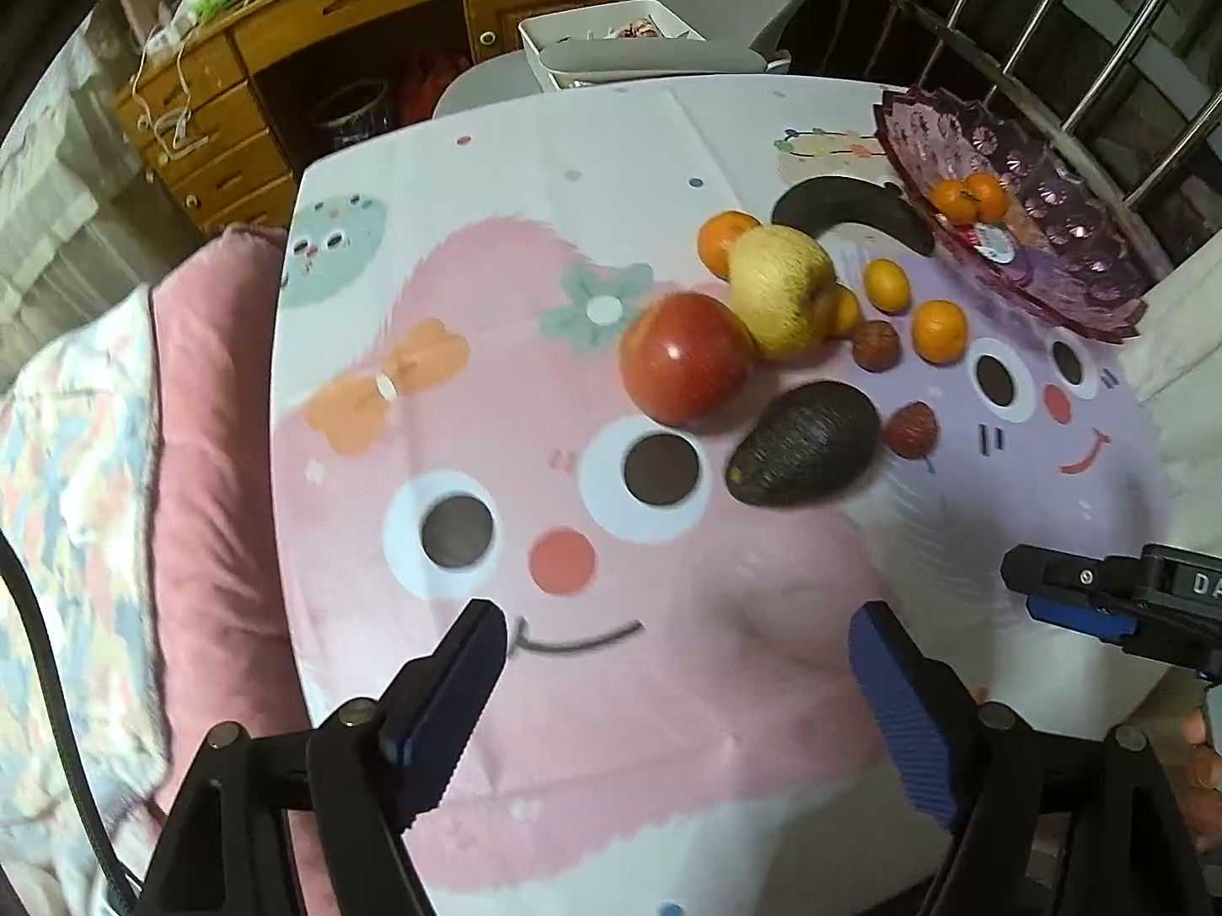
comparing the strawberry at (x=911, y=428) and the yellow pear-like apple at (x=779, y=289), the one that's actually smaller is the strawberry.
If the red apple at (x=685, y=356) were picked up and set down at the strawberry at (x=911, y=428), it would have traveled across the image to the right.
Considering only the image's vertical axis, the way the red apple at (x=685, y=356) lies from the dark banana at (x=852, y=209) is down.
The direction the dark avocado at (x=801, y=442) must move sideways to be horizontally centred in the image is left.
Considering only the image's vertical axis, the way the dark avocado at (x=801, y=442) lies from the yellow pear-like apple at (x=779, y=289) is down.
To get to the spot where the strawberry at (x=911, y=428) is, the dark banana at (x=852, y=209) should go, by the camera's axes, 0 cm right, 17 cm down and 6 cm back.
